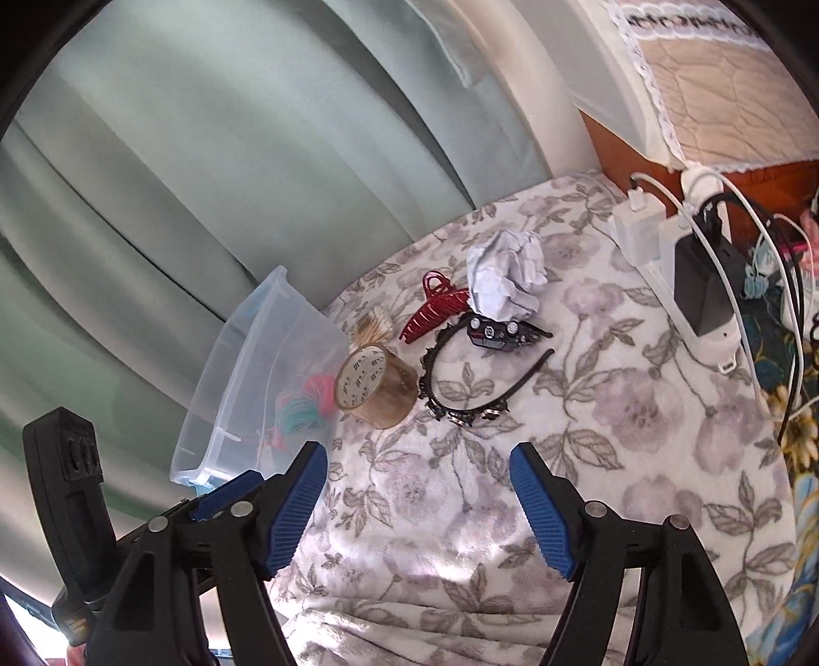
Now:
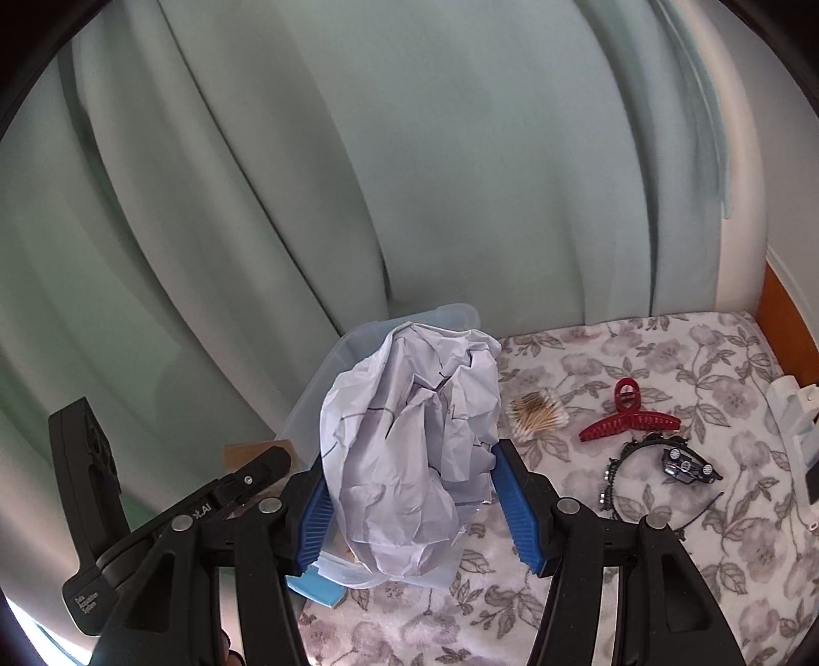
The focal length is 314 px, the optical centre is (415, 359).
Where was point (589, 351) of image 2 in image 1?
[420, 263]
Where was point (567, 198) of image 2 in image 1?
[332, 148]
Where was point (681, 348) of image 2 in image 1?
[507, 226]
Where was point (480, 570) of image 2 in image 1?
[340, 477]
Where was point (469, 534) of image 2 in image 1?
[332, 449]
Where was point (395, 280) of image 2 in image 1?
[250, 268]
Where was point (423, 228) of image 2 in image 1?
[244, 222]
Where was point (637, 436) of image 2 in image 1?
[453, 321]
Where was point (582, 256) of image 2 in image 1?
[371, 187]
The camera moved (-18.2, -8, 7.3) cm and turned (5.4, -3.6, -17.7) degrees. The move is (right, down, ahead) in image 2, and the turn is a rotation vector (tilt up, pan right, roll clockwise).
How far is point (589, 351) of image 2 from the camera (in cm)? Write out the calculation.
Match in image 1: (420, 263)
Lens distortion: too large to triangulate
Depth by eye ≈ 41.7 cm
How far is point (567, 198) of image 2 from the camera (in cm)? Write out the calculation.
Match in image 1: (332, 148)
Lens distortion: too large to triangulate
Depth by eye ≈ 30.1 cm
